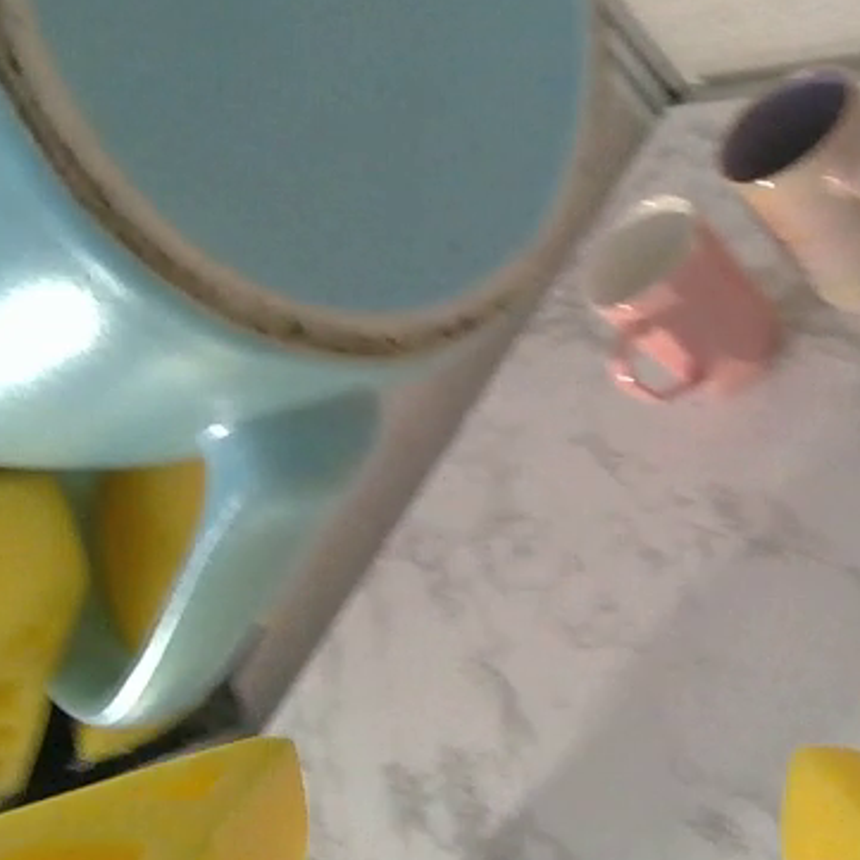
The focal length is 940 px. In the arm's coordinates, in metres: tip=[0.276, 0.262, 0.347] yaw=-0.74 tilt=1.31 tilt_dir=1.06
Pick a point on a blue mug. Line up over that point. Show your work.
Blue mug: pixel (170, 144)
Where the gripper would land: below the image
Offset right in the image ≈ 0.022 m
Offset up in the image ≈ 0.012 m
Image right, in the arm's axes = (cos(yaw), sin(yaw)) = (cos(-0.74), sin(-0.74)) = (0.738, -0.674)
Image up, in the arm's axes = (-sin(yaw), cos(yaw)) = (0.674, 0.738)
Move = offset right · image right + offset up · image up = 0.022 · (0.738, -0.674) + 0.012 · (0.674, 0.738) = (0.024, -0.006) m
Goal = tip + move = (0.276, 0.262) + (0.024, -0.006) = (0.300, 0.256) m
Distance to move = √(0.024² + (-0.006)²) = 0.025 m
Lined up to begin with (within 0.02 m)? 0.025 ≥ 0.02, so no
